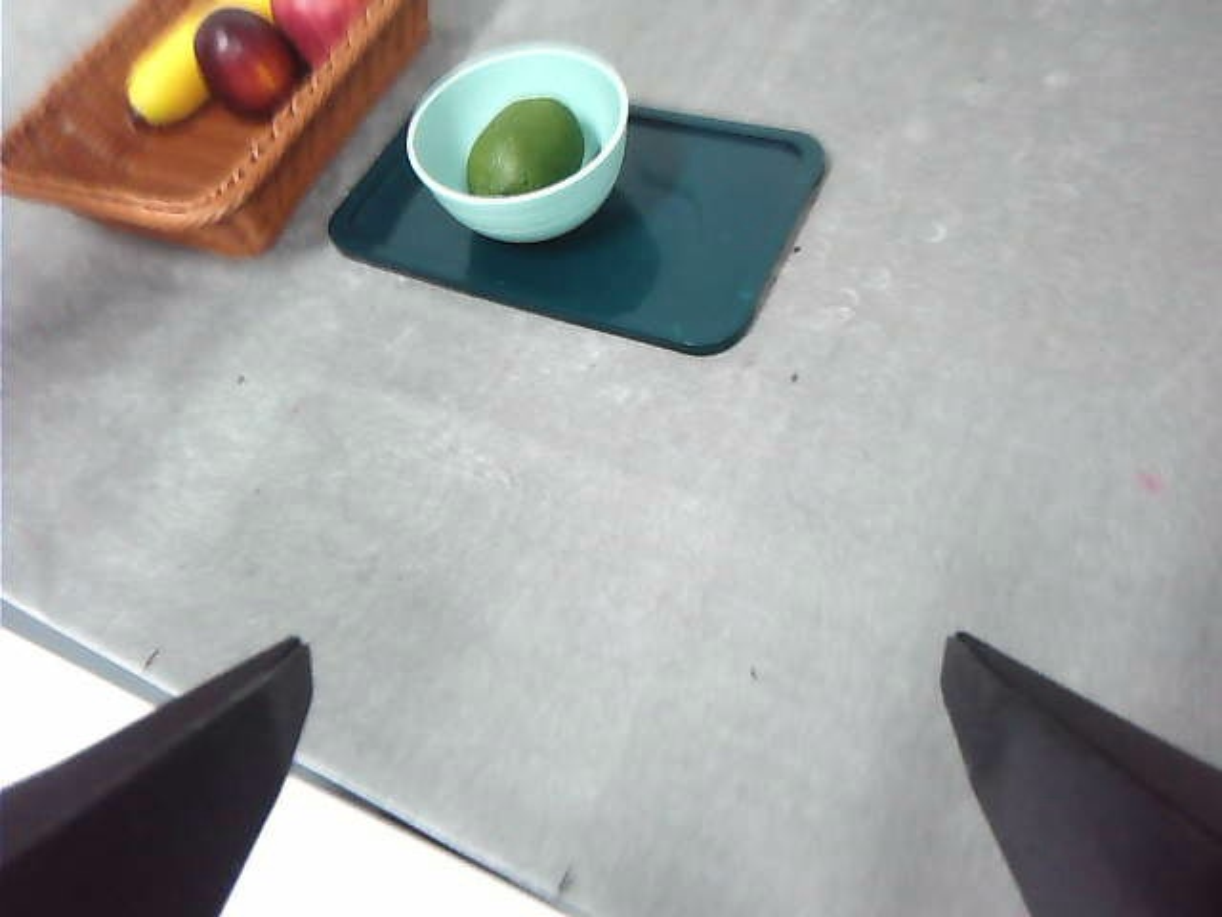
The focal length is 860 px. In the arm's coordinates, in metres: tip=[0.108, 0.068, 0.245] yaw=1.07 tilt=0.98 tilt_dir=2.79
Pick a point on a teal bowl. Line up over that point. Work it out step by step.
Teal bowl: pixel (543, 211)
Where the gripper would land: (756, 889)
Error right in the picture ≈ -0.078 m
Error up in the picture ≈ 0.306 m
Picture right, in the arm's axes = (cos(yaw), sin(yaw)) = (cos(1.07), sin(1.07)) = (0.480, 0.877)
Picture up, in the arm's axes = (-sin(yaw), cos(yaw)) = (-0.877, 0.480)
Move = error right × picture right + error up × picture up = -0.078 × (0.480, 0.877) + 0.306 × (-0.877, 0.480) = (-0.306, 0.078) m
New position = tip + move = (0.108, 0.068) + (-0.306, 0.078) = (-0.198, 0.146) m
Length of the move = √((-0.306)² + 0.078²) = 0.316 m
Lined up before the move (within 0.02 m)? 0.316 ≥ 0.02, so no
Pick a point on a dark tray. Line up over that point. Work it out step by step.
Dark tray: pixel (707, 237)
Where the gripper would land: (756, 889)
Error right in the picture ≈ 0.001 m
Error up in the picture ≈ 0.322 m
Picture right, in the arm's axes = (cos(yaw), sin(yaw)) = (cos(1.07), sin(1.07)) = (0.480, 0.877)
Picture up, in the arm's axes = (-sin(yaw), cos(yaw)) = (-0.877, 0.480)
Move = error right × picture right + error up × picture up = 0.001 × (0.480, 0.877) + 0.322 × (-0.877, 0.480) = (-0.282, 0.155) m
New position = tip + move = (0.108, 0.068) + (-0.282, 0.155) = (-0.174, 0.223) m
Length of the move = √((-0.282)² + 0.155²) = 0.322 m
Lined up before the move (within 0.02 m)? 0.322 ≥ 0.02, so no
